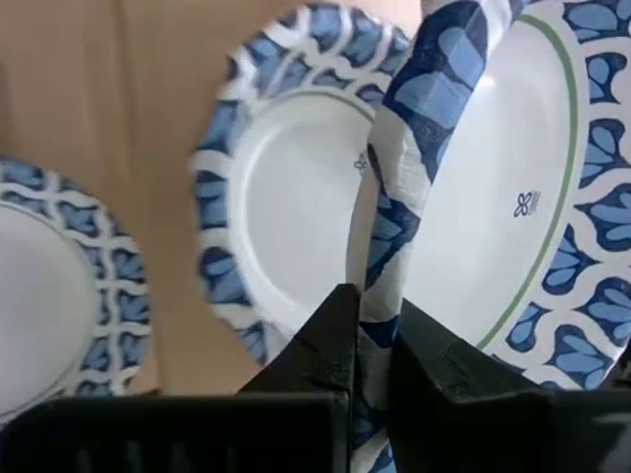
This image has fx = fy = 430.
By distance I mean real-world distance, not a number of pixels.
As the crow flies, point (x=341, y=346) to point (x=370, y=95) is 7.3 inches.
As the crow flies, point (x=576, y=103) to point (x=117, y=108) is 11.3 inches.
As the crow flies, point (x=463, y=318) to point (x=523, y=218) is 1.8 inches.
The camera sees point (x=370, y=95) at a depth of 9.0 inches.
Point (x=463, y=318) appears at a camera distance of 6.5 inches.
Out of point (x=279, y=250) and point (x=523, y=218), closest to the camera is point (x=523, y=218).
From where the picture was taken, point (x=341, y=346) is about 2.8 inches away.
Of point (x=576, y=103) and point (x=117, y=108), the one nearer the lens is point (x=576, y=103).
